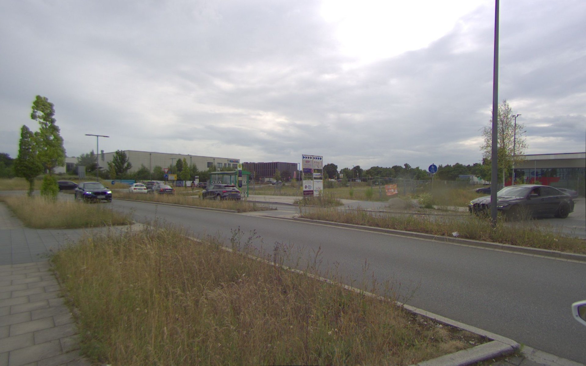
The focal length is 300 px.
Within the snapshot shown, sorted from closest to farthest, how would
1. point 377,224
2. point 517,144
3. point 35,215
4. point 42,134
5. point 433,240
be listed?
point 433,240 → point 377,224 → point 35,215 → point 42,134 → point 517,144

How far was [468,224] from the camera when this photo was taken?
25.1 feet

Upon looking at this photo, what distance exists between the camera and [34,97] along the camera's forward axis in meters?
15.9

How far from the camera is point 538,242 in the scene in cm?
673

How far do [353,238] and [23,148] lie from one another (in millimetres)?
28177

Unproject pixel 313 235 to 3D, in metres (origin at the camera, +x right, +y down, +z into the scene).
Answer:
(0.52, 1.35, 8.42)

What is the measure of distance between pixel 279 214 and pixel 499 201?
30.3ft

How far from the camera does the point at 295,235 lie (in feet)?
27.7

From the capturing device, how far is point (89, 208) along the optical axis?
39.9 feet

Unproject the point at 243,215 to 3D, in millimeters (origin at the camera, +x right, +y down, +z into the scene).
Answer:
(-2182, 1244, 12727)

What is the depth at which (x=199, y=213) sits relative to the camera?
45.3 ft

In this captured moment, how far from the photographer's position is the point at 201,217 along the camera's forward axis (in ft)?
41.3

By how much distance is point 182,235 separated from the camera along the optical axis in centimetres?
769

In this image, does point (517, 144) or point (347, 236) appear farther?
point (517, 144)

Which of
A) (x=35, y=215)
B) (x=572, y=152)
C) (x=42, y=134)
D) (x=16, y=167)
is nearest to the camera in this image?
(x=35, y=215)

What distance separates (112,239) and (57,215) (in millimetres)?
5888

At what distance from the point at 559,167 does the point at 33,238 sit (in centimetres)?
6786

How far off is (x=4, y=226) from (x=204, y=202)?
8819mm

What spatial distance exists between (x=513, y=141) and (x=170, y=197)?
23.5m

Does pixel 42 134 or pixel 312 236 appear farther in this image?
pixel 42 134

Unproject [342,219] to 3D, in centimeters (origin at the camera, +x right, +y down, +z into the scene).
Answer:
(166, 116, 1060)

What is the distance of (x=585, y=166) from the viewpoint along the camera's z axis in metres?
49.0

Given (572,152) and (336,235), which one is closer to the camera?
(336,235)
